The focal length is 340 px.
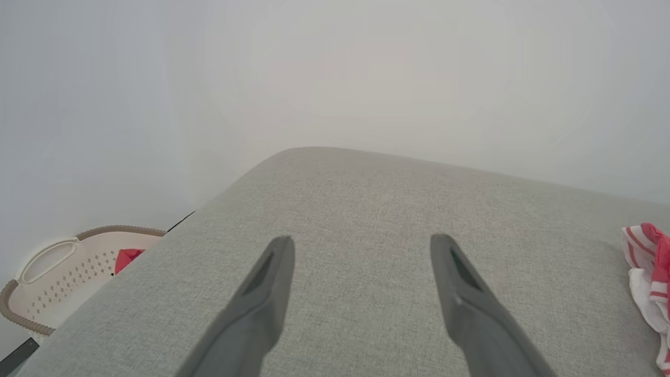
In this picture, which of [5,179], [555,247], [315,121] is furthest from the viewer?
[315,121]

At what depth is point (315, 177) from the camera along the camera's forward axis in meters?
0.465

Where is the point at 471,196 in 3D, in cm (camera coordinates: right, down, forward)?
(16.8, 1.0, 41.0)

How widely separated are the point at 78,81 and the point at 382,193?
0.603m

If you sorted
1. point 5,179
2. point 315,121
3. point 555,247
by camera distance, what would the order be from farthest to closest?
point 315,121 > point 5,179 > point 555,247

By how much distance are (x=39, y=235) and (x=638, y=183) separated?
111.9 centimetres

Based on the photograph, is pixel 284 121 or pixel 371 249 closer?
pixel 371 249

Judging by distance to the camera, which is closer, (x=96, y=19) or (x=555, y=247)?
(x=555, y=247)

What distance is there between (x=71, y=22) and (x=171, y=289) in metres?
0.589

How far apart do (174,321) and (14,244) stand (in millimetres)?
534

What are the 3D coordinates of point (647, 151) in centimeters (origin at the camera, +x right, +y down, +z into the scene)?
(57.7, -7.1, 57.4)

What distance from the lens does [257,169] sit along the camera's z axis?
1.709 ft

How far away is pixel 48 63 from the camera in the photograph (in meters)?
0.606

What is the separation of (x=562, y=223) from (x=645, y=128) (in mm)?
396

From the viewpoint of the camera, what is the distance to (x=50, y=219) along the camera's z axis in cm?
65.1

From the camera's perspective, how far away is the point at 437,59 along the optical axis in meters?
0.632

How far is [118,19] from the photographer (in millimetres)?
703

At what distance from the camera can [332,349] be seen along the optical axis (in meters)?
0.234

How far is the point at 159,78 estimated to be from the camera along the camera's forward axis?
82.4cm

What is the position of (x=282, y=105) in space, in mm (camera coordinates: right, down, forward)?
(-113, -182, 784)

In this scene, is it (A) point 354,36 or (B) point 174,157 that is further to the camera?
(B) point 174,157

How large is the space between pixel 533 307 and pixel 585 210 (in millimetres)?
207

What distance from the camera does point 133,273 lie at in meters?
0.317
